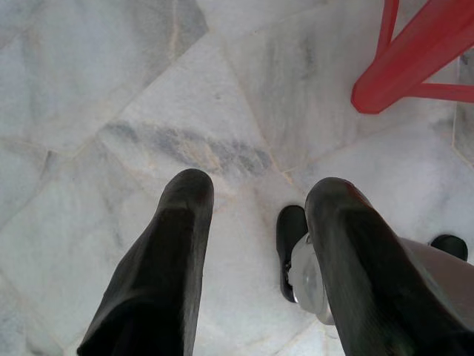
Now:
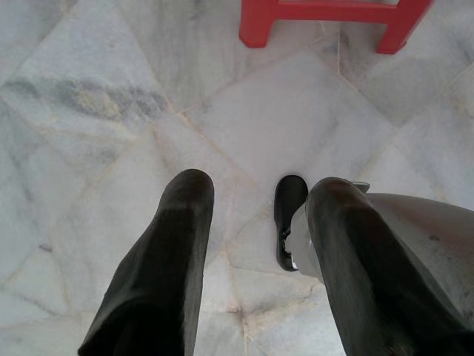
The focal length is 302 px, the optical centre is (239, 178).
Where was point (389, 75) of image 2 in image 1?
out of view
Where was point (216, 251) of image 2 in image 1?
[312, 318]
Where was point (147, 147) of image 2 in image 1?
[247, 204]
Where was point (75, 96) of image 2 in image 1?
[176, 144]
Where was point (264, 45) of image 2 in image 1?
[377, 112]
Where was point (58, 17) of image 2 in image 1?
[166, 65]
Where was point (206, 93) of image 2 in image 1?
[313, 154]
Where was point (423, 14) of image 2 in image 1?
out of view
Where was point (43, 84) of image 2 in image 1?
[143, 129]
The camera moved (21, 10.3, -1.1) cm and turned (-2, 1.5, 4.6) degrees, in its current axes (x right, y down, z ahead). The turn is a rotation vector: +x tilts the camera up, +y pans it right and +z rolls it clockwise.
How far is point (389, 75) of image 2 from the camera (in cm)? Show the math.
Match in image 1: out of view, so can't triangulate
Estimated depth ≈ 64.1 cm
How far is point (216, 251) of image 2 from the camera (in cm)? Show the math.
Match in image 1: (312, 318)
Lens distortion: small
Corrected for the turn = (312, 318) rotated by (2, -1.5, -4.6) degrees = (313, 299)
Shift in x = 313 − 216 = 97 px
Pixels from centre = 313 − 239 = 74 px
Depth = (focal length × move right − pixels from centre × move ahead) ÷ shift = (302 × 21 − 74 × (-1.1)) ÷ 97 = (6342 − (-81.4)) ÷ 97 = 6423.4 ÷ 97 = 66.2 cm
